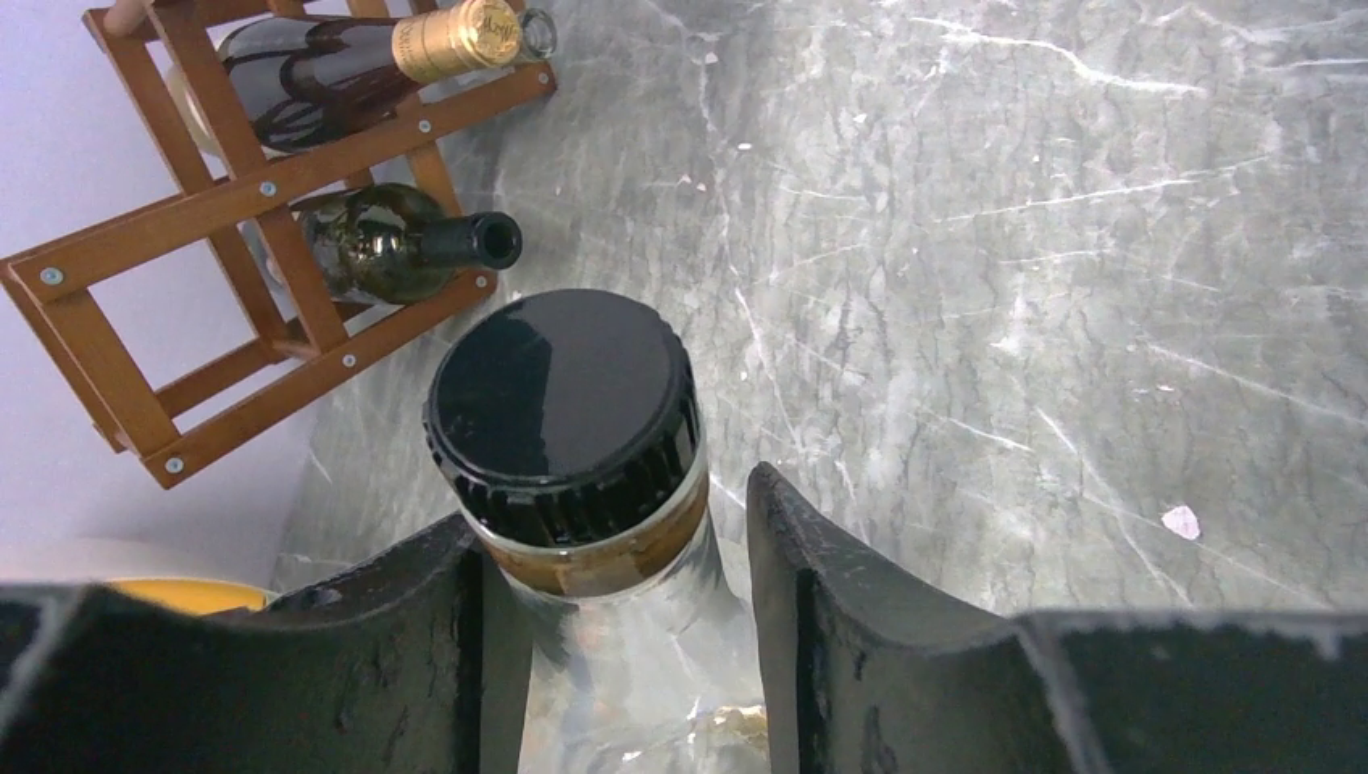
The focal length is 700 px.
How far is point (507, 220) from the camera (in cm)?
35.9
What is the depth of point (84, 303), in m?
0.327
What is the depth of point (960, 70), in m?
0.302
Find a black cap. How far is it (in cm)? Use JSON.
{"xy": [562, 403], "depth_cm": 6.9}
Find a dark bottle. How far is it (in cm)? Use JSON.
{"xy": [391, 249], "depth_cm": 40.5}
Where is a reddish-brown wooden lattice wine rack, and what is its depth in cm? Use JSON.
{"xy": [49, 274], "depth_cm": 31.2}
